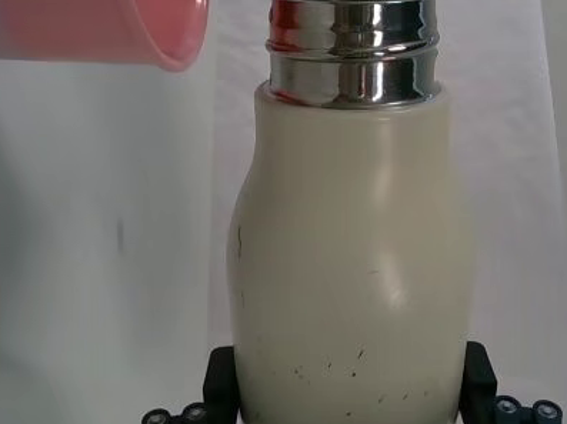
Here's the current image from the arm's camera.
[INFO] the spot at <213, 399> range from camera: 15.7 cm.
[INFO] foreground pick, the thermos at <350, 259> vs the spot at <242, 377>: The thermos at <350, 259>.
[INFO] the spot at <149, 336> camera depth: 34.2 cm.
